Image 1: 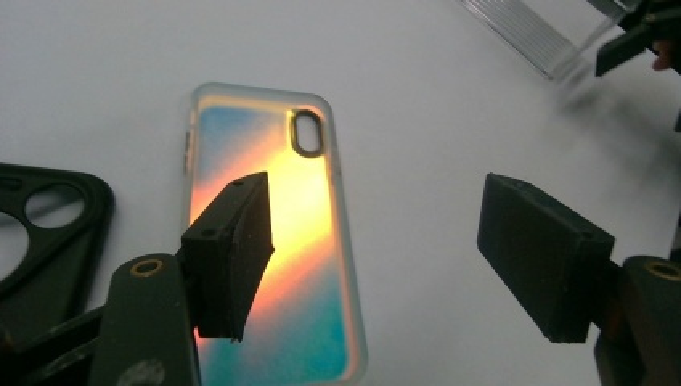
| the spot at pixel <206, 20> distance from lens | 21 centimeters |
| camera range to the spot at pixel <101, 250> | 14 centimeters |
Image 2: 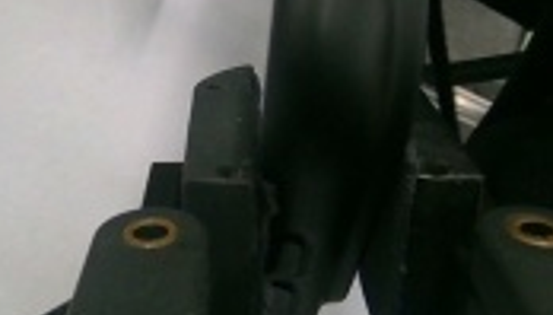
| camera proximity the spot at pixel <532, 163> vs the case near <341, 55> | the case near <341, 55> |
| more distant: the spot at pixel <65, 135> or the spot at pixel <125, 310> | the spot at pixel <65, 135> |
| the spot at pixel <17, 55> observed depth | 26 centimeters |
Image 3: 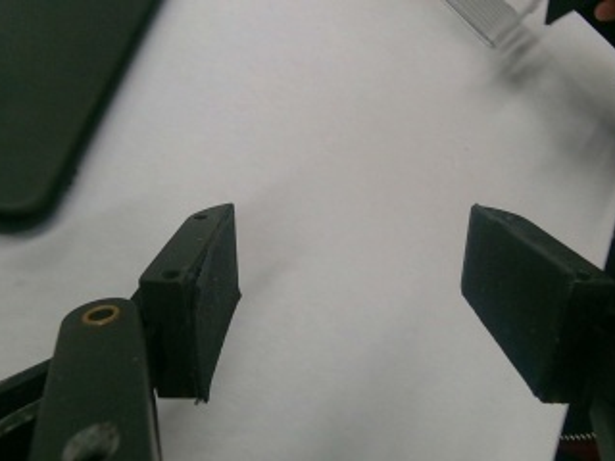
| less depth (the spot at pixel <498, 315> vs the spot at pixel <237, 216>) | the spot at pixel <498, 315> |
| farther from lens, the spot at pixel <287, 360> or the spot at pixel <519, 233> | the spot at pixel <287, 360> |
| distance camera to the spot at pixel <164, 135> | 16 centimeters |
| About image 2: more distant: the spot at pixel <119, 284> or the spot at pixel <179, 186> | the spot at pixel <179, 186> |
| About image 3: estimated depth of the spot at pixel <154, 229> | 15 centimeters |
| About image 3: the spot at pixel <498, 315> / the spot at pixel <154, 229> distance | 11 centimeters |
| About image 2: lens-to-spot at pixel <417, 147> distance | 9 centimeters |
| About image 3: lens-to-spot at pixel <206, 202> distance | 16 centimeters |
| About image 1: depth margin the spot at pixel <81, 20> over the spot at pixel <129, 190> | 3 centimeters |
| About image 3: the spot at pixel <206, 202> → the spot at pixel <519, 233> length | 11 centimeters |
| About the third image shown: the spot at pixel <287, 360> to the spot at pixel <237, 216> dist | 6 centimeters |
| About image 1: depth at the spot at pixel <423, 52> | 27 centimeters |
